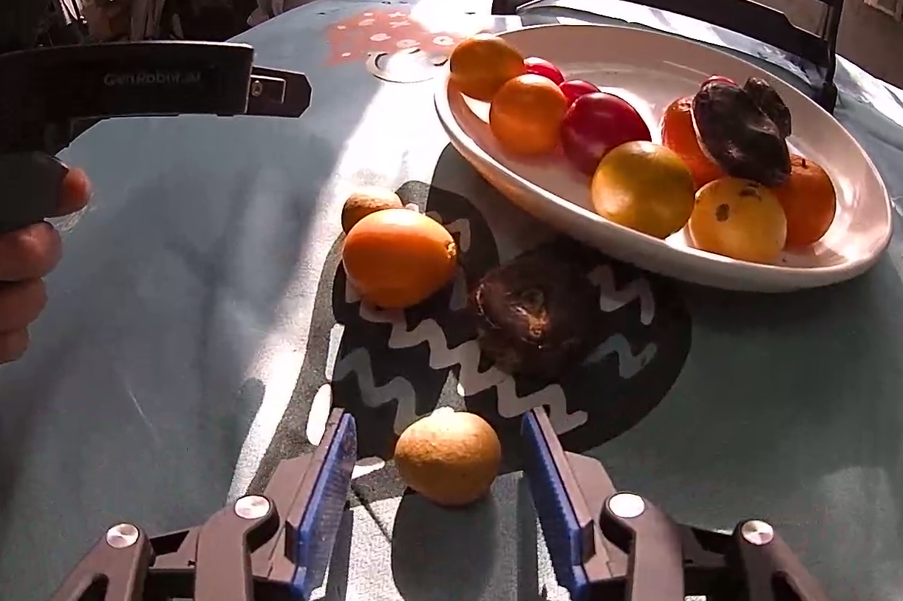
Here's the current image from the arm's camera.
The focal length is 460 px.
Going by the picture, should the deep-orange fruit at (809, 195) be shifted right or left to make it less off-centre?
=> left
Suppose you trimmed away the right half of the picture. Would most of the white plate at (645, 68) remain?
=> no
To bring the deep-orange fruit at (809, 195) horizontally closer to the orange fruit at (399, 255), is moving it rightward in the image the wrong way?
=> yes
To protect a centred gripper from the white plate at (645, 68), on which side should a bumper pad go, right or left?
=> right
